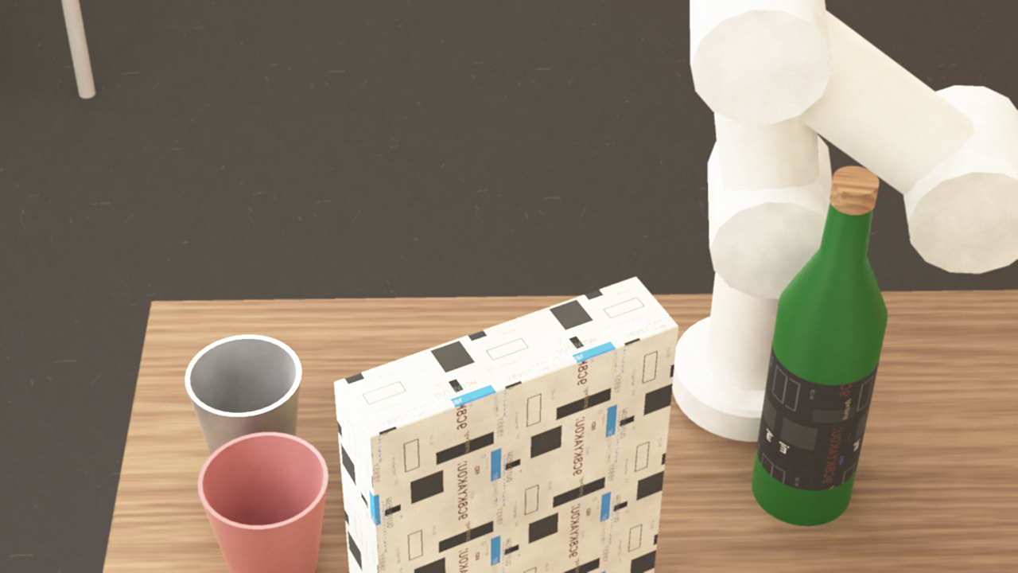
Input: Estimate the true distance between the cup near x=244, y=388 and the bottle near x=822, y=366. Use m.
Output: 0.44m
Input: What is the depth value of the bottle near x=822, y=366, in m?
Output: 1.22m
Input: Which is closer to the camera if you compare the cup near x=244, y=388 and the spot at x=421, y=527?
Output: The spot at x=421, y=527
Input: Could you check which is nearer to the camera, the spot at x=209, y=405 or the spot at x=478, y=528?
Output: The spot at x=478, y=528
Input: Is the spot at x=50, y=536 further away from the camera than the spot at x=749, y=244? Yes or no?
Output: Yes
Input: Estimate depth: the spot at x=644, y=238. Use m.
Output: 2.83m
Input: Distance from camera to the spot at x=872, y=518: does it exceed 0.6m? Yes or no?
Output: Yes
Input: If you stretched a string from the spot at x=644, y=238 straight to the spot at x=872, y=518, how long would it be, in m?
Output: 1.52m
